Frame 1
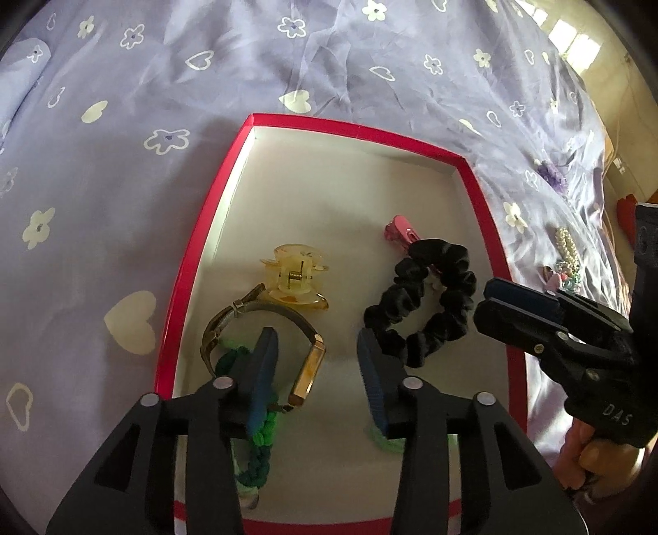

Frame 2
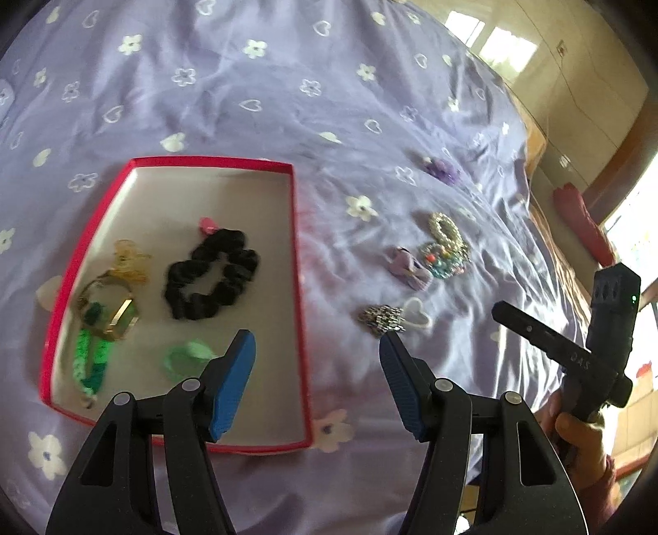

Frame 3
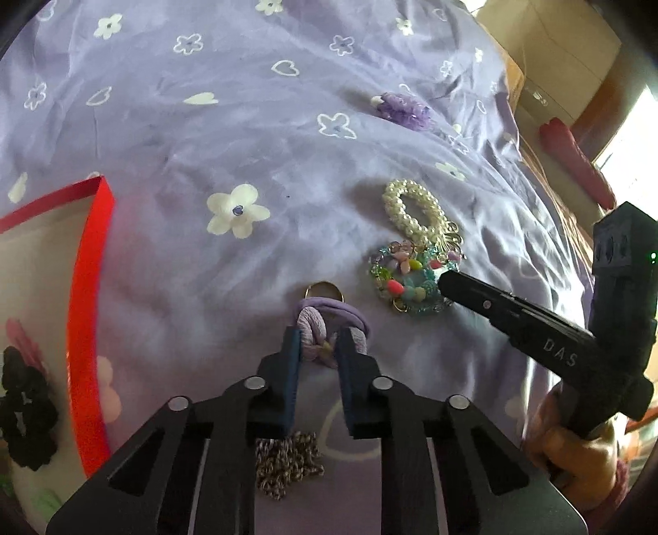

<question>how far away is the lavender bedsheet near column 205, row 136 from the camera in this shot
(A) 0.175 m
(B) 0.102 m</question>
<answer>(A) 0.175 m</answer>
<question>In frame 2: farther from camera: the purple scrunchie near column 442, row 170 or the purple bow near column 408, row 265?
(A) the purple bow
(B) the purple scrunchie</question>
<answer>(B) the purple scrunchie</answer>
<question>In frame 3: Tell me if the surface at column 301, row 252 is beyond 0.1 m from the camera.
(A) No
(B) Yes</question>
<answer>(B) Yes</answer>
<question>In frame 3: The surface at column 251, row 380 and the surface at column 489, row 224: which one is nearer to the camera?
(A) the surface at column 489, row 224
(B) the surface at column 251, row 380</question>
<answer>(B) the surface at column 251, row 380</answer>
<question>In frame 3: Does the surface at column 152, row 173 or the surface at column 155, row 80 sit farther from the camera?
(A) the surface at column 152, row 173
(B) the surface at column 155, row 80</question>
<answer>(B) the surface at column 155, row 80</answer>
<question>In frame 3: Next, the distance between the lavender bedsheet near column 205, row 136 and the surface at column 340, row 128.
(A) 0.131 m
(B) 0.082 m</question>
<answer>(A) 0.131 m</answer>
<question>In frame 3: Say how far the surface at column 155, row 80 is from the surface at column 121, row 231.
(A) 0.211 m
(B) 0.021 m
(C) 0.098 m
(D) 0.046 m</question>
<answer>(A) 0.211 m</answer>
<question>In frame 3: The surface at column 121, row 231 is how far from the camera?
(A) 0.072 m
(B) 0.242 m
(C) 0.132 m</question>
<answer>(C) 0.132 m</answer>
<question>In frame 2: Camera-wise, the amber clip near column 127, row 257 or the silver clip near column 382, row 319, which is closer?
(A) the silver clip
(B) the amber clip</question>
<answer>(B) the amber clip</answer>
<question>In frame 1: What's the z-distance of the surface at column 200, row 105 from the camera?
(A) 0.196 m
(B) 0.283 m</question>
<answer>(A) 0.196 m</answer>
